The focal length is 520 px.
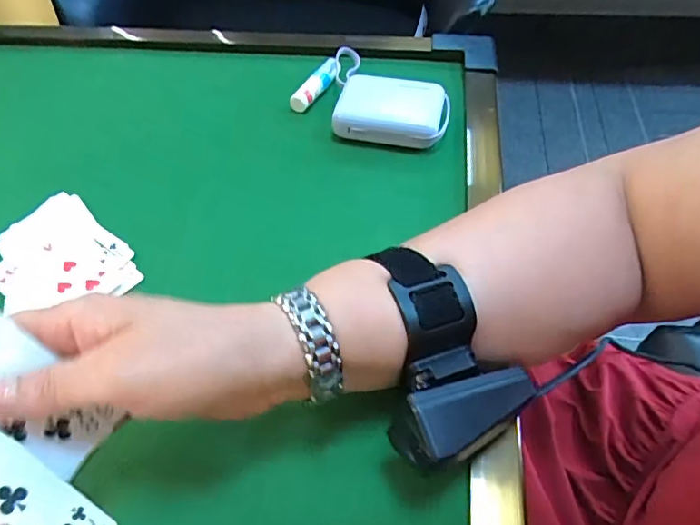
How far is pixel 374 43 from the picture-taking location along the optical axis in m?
0.53

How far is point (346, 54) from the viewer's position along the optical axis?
0.48 meters

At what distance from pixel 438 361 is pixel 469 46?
35.8 centimetres

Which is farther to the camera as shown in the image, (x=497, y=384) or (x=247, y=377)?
(x=497, y=384)

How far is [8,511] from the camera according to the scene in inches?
7.81

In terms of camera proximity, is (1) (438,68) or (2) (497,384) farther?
(1) (438,68)

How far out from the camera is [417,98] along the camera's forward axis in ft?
1.47

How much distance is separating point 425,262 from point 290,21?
988 millimetres

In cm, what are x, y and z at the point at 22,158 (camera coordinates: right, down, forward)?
(-27.4, -8.7, 41.6)

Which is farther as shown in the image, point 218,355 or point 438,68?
point 438,68

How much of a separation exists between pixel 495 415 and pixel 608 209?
0.12 meters

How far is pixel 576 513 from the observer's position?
0.39 metres

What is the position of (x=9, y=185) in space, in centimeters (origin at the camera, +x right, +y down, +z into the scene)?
(-27.9, -6.3, 40.7)

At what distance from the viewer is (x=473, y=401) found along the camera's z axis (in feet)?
0.78

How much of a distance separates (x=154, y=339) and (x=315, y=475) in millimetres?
120

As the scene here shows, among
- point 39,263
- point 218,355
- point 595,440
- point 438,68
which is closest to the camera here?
point 218,355

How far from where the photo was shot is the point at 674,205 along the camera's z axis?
256mm

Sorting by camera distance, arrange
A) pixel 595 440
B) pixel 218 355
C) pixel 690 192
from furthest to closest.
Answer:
pixel 595 440 > pixel 690 192 > pixel 218 355

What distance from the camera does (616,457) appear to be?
402 millimetres

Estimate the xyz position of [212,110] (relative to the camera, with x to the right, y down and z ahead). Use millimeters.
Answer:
(-116, -128, 430)

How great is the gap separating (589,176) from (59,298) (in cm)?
33.2

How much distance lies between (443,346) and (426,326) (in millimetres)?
17

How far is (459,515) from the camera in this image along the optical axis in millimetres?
259
